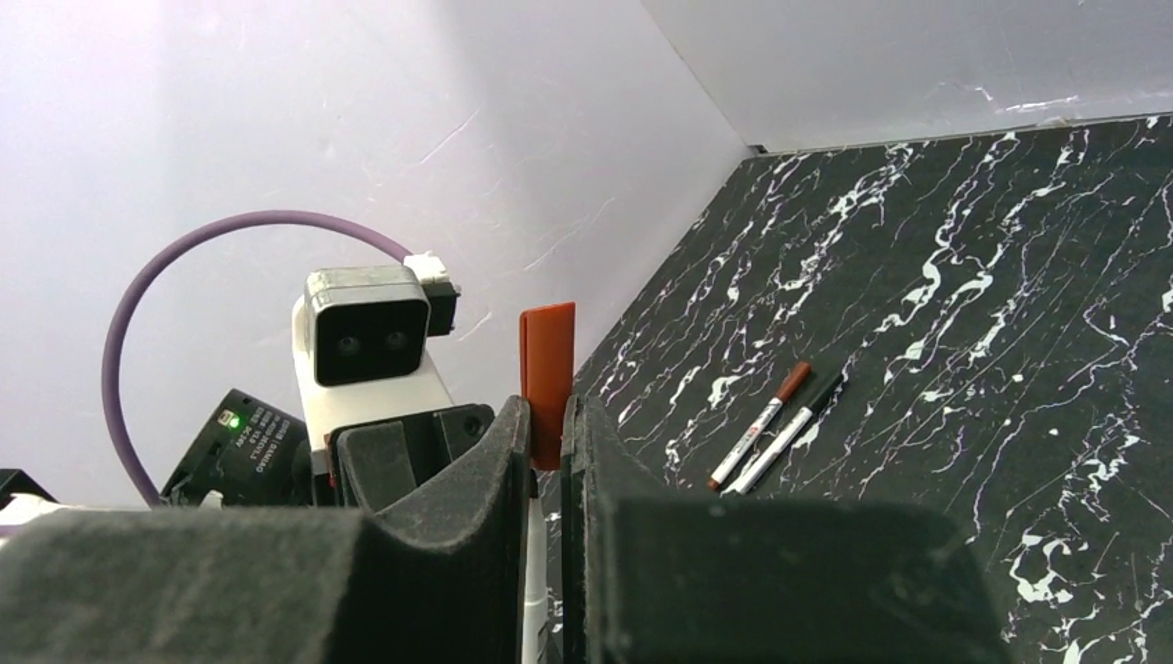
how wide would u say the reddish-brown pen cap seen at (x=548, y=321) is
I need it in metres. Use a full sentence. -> Edge to edge, the reddish-brown pen cap seen at (x=548, y=321) spans 0.012 metres.
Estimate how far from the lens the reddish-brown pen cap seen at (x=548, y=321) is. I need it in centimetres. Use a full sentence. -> The reddish-brown pen cap seen at (x=548, y=321) is at a depth of 14.0 centimetres.
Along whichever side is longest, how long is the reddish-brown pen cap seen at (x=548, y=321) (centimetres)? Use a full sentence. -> Lengthwise, the reddish-brown pen cap seen at (x=548, y=321) comes in at around 4.0 centimetres.
